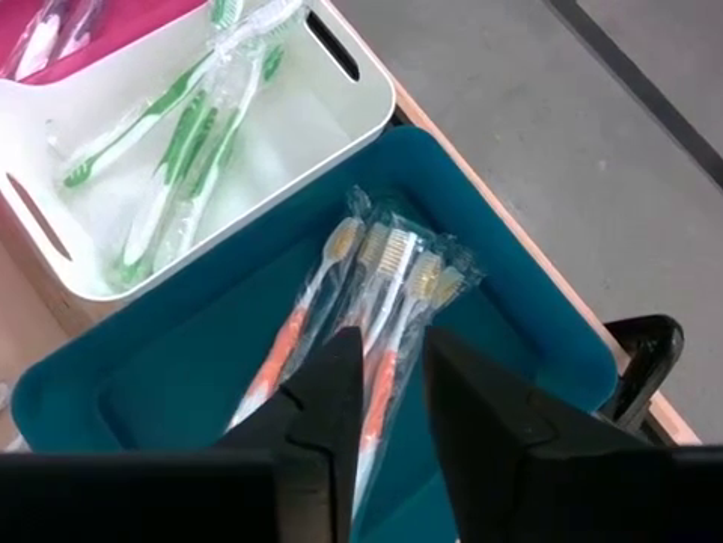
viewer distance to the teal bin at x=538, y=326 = 29.9 cm
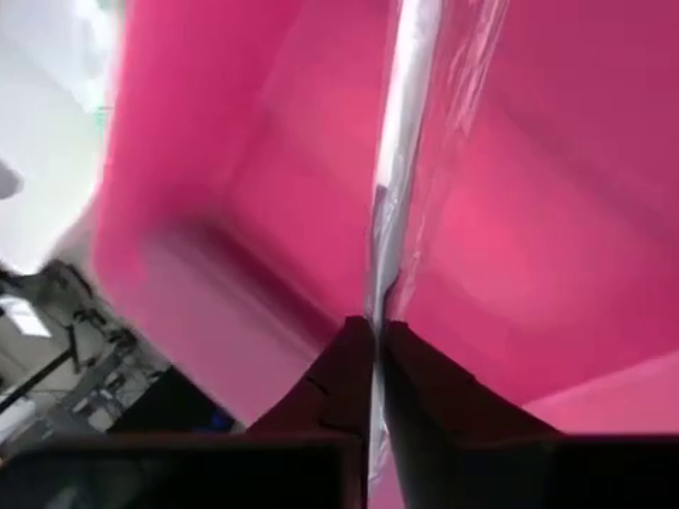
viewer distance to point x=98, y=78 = 19.9 cm
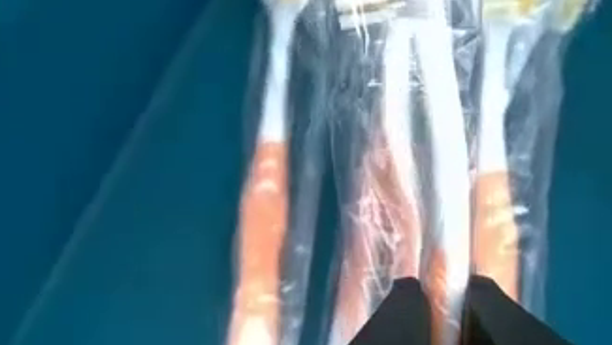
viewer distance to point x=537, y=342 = 7.5 cm
